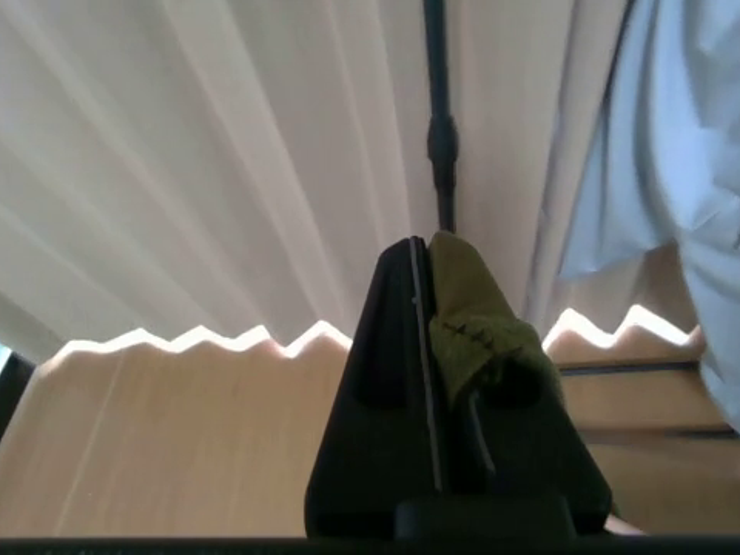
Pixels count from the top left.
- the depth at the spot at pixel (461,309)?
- 101 millimetres
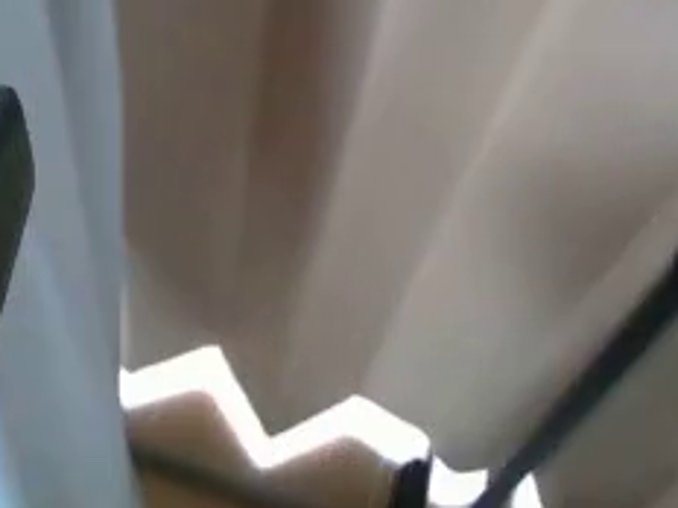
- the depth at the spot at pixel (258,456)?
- 1106 millimetres
